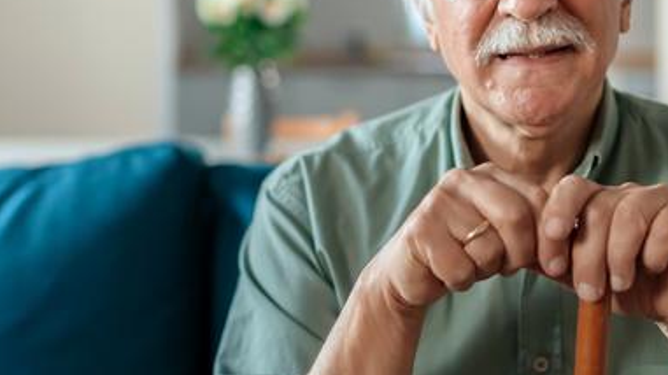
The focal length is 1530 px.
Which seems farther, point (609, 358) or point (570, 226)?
point (609, 358)

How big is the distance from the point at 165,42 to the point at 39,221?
14.0 feet

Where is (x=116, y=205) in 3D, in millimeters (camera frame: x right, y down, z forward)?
(-251, 21, 1766)

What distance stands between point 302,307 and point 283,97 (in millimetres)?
6100

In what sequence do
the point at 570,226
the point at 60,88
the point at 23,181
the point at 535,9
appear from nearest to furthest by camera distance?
the point at 570,226, the point at 535,9, the point at 23,181, the point at 60,88

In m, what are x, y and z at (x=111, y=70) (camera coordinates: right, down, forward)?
(-0.87, -0.45, 5.95)

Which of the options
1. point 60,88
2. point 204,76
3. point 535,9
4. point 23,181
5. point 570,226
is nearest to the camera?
point 570,226

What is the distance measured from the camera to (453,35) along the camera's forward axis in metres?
1.42

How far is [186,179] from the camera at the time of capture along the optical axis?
5.94 ft

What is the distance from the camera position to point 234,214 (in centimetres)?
182

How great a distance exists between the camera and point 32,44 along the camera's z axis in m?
5.94

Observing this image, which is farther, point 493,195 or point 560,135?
point 560,135

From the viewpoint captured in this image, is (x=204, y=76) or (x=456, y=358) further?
(x=204, y=76)

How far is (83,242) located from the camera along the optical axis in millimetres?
1748

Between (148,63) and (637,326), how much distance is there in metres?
4.65

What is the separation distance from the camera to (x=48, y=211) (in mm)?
1765

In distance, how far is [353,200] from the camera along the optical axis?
1480 mm

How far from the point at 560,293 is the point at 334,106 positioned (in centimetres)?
613

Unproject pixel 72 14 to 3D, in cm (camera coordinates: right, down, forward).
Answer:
(-101, -67, 591)

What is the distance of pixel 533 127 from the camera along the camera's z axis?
1.40m

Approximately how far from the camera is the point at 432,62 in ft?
25.6

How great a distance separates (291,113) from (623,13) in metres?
6.08

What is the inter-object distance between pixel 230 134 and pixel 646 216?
3320 millimetres
